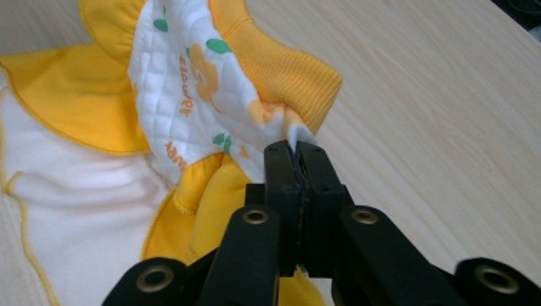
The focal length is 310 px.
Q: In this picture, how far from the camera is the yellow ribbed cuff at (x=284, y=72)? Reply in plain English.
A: It's roughly 102 mm from the lens.
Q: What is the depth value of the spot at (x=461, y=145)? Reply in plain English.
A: Looks like 253 mm.
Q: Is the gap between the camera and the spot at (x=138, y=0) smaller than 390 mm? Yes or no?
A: Yes
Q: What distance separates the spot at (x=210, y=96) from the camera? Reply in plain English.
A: About 119 mm from the camera.
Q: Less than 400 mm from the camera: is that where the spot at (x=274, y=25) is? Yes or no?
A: Yes
